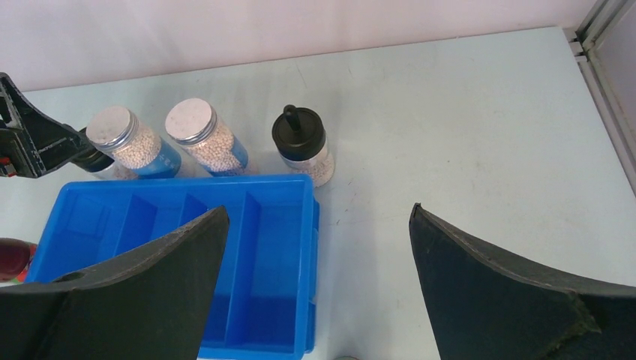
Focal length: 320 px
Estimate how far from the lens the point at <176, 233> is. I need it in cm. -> I'd say 10.9 centimeters.
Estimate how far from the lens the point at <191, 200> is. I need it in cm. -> I'd say 43.3 centimeters.
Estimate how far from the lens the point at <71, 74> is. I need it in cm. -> I'd say 62.5 centimeters.
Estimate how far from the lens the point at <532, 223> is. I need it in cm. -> I'd say 39.6 centimeters.
